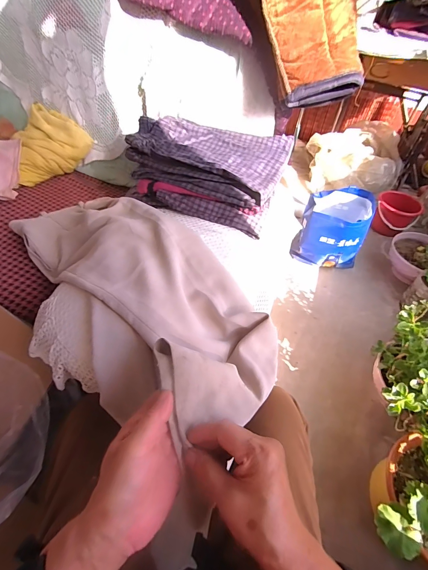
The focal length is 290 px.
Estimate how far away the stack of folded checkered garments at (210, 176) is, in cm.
61.9
